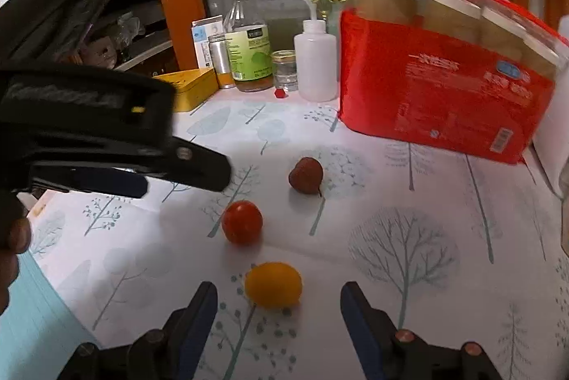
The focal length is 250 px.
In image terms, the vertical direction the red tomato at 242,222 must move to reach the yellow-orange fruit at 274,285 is down.
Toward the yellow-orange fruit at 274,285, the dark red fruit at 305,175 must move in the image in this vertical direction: down.
